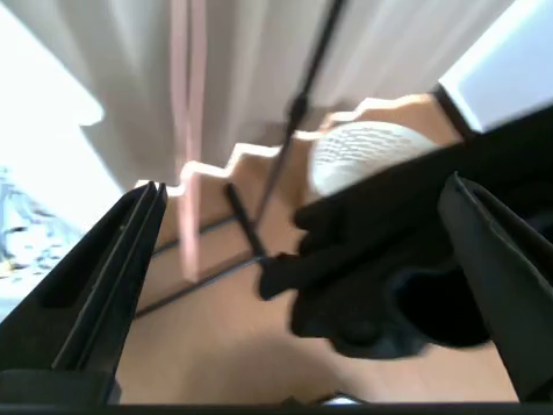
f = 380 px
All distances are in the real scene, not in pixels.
The direct distance between the point at x=344, y=44 and the point at x=452, y=101 works out to thirty-three inches.
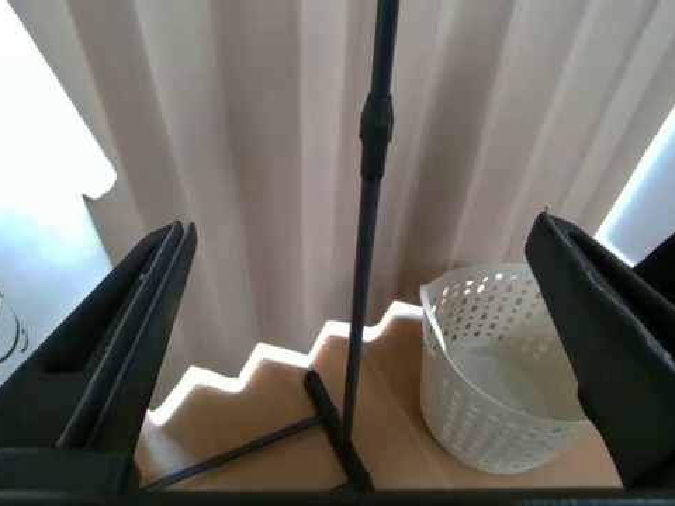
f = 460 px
The direct distance between the point at x=176, y=21 and the point at x=383, y=277 works out to thirty inches.
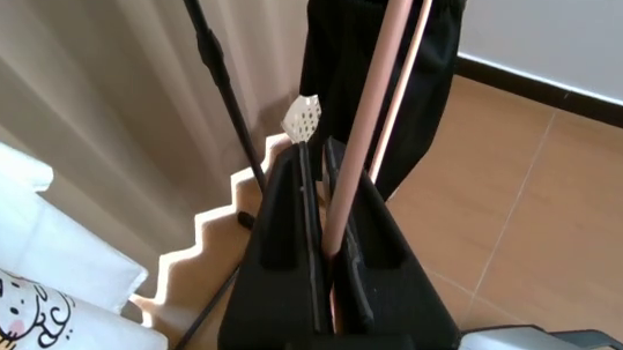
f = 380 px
The direct distance between the point at x=521, y=237 and the point at x=86, y=335 works out to forty-six inches.
